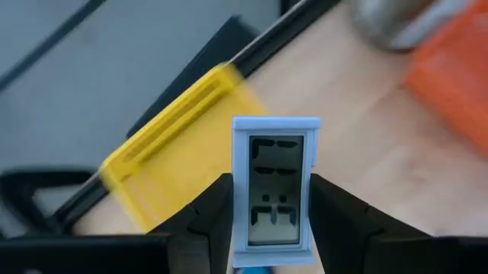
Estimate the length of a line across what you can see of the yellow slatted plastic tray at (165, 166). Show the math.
True size: about 17.2 cm
Edges: (122, 203), (252, 93)
Size in the image = sqrt((252 - 122)^2 + (203 - 93)^2) = 170 px
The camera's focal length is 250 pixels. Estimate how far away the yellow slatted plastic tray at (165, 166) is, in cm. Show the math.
Distance = focal length * true size / size in the image = 250 * 17.2 / 170 = 25.3 cm
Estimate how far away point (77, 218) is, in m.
0.282
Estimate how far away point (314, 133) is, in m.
0.098
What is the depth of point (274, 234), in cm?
10.2
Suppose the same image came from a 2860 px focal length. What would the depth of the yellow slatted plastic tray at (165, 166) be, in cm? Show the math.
Distance = focal length * true size / size in the image = 2860 * 17.2 / 170 = 289.4 cm
